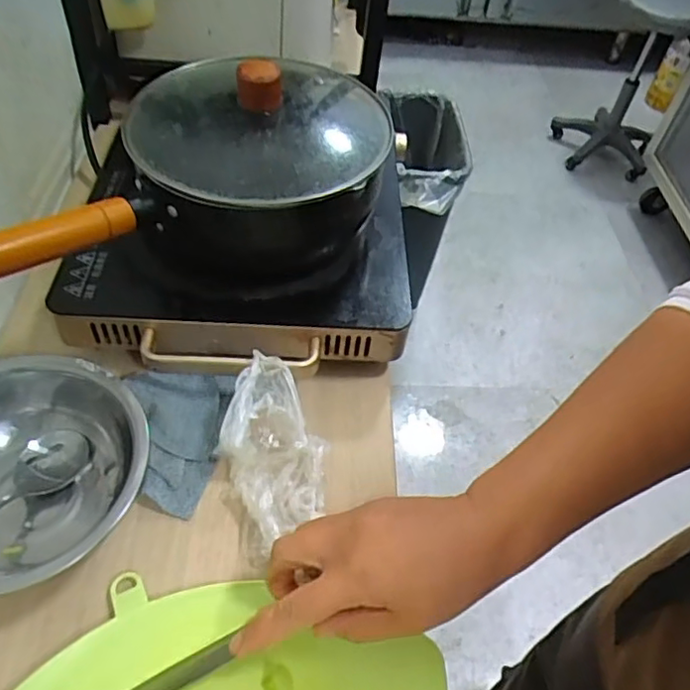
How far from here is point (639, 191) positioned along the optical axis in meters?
2.133

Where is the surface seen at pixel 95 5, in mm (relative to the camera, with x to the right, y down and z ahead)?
(-281, -383, 682)

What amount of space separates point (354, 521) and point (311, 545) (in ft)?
0.092

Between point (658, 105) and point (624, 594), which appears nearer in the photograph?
point (624, 594)

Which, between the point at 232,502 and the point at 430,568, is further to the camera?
the point at 232,502

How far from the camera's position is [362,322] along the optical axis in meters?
0.470

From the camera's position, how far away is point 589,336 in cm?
163.9

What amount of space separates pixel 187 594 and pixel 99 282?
9.78 inches

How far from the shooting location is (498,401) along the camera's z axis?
150.6cm

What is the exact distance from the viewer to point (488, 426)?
1.441 m

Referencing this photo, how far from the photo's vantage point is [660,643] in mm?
478

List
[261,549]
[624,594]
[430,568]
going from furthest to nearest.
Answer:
[624,594], [261,549], [430,568]

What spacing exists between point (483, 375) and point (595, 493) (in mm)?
1260

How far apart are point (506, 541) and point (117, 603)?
24.4 centimetres

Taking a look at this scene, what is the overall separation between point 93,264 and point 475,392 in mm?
1196

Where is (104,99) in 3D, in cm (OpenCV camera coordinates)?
(-29.6, -30.2, 74.4)

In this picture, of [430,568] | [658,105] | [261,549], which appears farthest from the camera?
[658,105]

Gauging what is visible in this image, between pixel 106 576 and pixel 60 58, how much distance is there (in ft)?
1.881

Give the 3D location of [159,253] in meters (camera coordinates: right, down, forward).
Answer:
(-0.147, -0.073, 0.479)

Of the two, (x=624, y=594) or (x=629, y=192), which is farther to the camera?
(x=629, y=192)

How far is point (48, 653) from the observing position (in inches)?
14.44

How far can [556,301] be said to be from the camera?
5.712ft

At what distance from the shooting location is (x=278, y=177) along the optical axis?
43.1 cm
